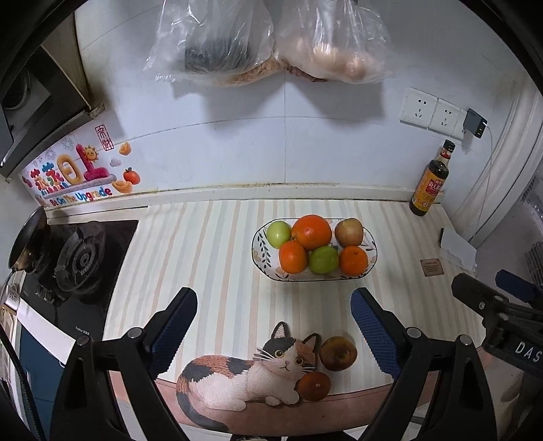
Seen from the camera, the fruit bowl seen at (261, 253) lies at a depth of 17 inches.
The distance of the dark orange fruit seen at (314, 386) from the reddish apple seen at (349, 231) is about 12 inches.
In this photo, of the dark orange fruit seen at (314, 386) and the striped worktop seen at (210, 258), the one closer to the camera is the dark orange fruit.
